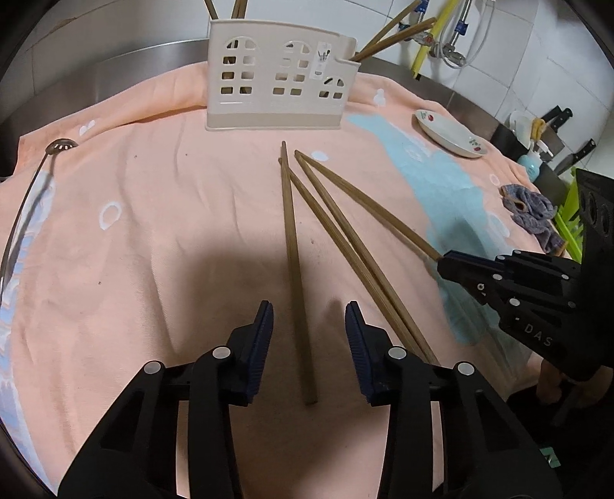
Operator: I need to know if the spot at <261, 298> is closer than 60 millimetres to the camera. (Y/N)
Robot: N.
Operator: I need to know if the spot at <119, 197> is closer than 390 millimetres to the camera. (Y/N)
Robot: Y.
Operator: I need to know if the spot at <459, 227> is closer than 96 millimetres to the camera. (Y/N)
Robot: N.
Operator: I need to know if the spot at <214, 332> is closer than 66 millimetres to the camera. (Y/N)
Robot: N.
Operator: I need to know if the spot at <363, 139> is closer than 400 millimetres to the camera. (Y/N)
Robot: Y.
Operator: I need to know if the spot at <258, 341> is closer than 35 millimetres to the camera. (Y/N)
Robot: N.
